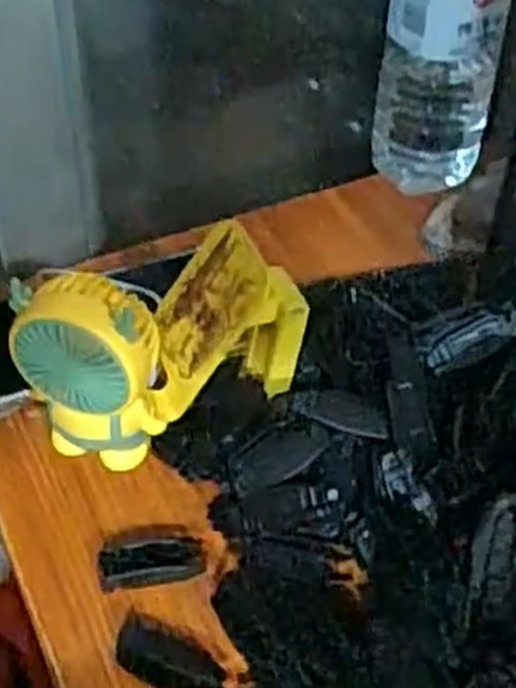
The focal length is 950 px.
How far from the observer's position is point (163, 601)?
425 millimetres

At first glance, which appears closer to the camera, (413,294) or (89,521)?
(89,521)

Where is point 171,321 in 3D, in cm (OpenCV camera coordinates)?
(-4.3, -1.1, 47.2)

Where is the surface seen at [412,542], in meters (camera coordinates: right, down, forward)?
(0.063, 0.083, 0.402)

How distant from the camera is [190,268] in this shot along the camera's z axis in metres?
0.464

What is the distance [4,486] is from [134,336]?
126 millimetres

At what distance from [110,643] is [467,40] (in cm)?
40.0

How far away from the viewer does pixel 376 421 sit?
1.457 ft

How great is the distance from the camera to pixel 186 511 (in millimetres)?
465

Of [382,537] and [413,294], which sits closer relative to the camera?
[382,537]

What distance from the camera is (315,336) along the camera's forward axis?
1.677ft

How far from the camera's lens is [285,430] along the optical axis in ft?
1.482

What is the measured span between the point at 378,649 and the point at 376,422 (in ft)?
0.336

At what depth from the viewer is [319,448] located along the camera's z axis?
438mm

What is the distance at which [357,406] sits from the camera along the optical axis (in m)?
0.456

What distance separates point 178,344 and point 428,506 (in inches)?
5.55

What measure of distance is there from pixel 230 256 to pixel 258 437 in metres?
0.087

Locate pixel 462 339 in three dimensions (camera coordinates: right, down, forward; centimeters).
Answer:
(9.8, -0.2, 47.3)

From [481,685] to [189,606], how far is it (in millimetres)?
127

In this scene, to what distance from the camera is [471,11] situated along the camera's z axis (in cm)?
56.2

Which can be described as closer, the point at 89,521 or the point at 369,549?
the point at 369,549

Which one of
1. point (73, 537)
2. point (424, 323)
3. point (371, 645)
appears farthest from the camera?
point (424, 323)

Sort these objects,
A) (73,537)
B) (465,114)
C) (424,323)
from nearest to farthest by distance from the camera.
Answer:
(73,537) < (424,323) < (465,114)
